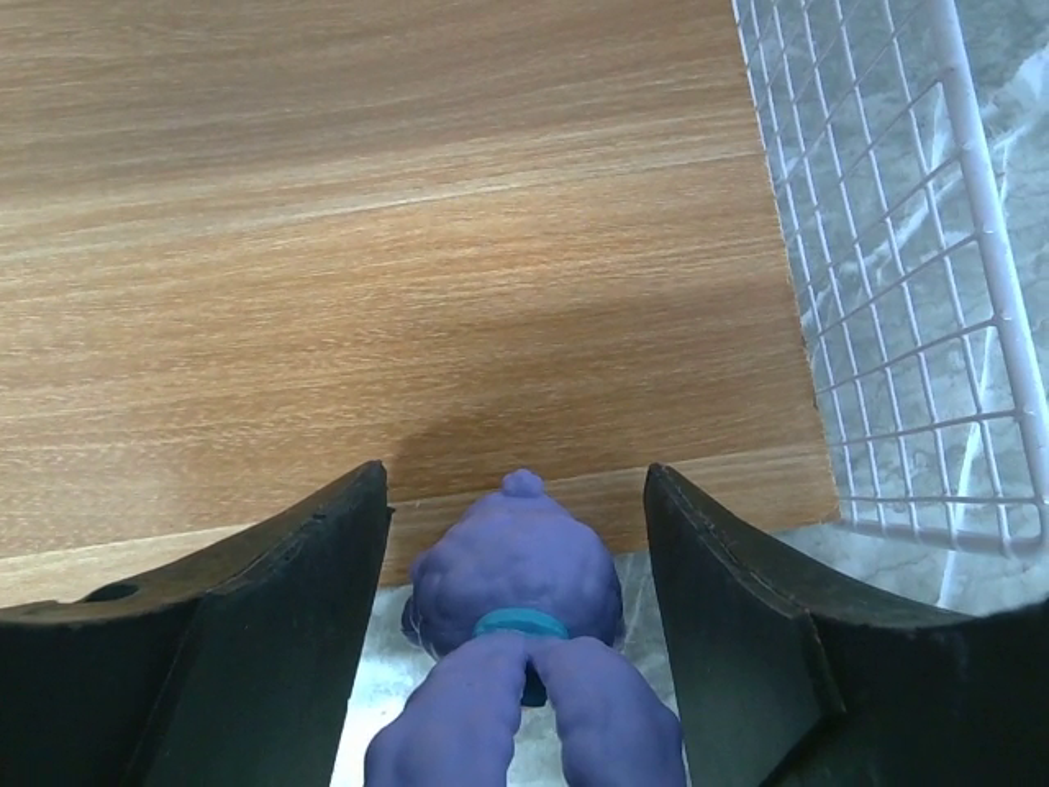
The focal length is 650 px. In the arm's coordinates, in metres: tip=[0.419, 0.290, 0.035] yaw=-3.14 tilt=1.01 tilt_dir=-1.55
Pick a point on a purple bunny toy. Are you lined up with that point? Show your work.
Purple bunny toy: pixel (515, 605)
Spot straight below the gripper: (514, 469)
Offset right in the picture ≈ 0.003 m
Offset up in the picture ≈ -0.025 m
Picture right, in the arm's axes = (cos(yaw), sin(yaw)) = (cos(-3.14), sin(-3.14)) = (-1.000, -0.002)
Picture up, in the arm's axes = (-sin(yaw), cos(yaw)) = (0.002, -1.000)
Move = offset right × picture right + offset up × picture up = 0.003 × (-1.000, -0.002) + (-0.025) × (0.002, -1.000) = (-0.003, 0.025) m
New position = tip + move = (0.419, 0.290) + (-0.003, 0.025) = (0.416, 0.315) m
Length of the move = √((-0.003)² + 0.025²) = 0.025 m
Lined up (within 0.02 m)? 0.025 ≥ 0.02, so no
